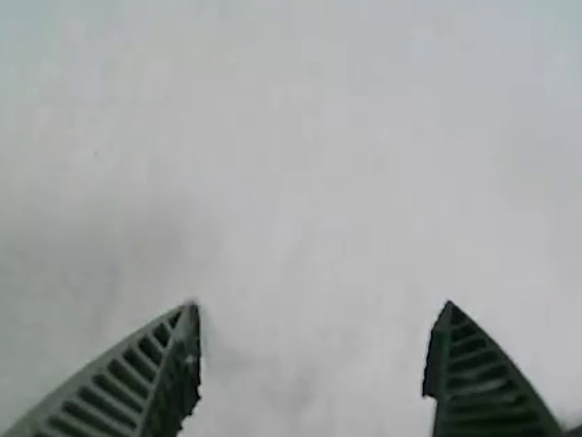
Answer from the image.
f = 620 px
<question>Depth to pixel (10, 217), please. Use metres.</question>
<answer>It's about 0.169 metres away.</answer>
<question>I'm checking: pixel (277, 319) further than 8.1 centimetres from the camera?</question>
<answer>yes</answer>
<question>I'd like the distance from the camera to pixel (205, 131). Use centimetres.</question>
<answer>Looks like 19.9 centimetres.</answer>
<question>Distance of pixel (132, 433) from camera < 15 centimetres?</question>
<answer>yes</answer>
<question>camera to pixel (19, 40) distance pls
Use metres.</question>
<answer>It's 0.191 metres away.</answer>
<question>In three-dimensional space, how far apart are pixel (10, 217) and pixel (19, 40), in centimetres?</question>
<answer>Roughly 6.2 centimetres.</answer>
